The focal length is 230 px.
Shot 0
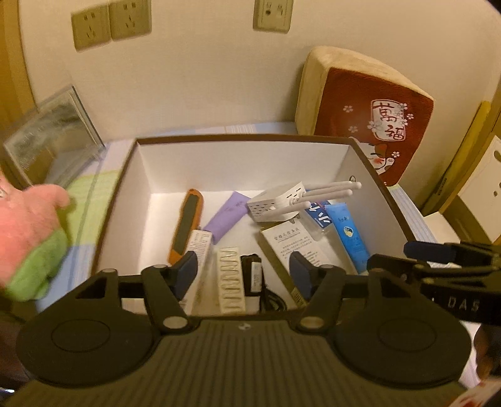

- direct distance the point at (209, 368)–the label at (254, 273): 24.1 centimetres.
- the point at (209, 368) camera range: 4.3 centimetres.
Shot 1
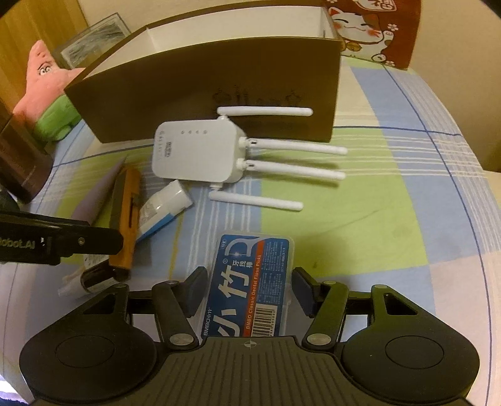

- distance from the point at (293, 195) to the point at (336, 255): 6.8 centimetres.
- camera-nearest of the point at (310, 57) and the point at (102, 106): The point at (310, 57).
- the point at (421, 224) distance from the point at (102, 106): 38.4 centimetres.
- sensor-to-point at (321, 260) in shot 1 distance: 17.6 centimetres.
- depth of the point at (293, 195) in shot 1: 21.0 centimetres.
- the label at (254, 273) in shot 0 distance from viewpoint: 27.8 centimetres.
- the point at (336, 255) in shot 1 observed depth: 17.6 centimetres.
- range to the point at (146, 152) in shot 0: 32.4 centimetres.
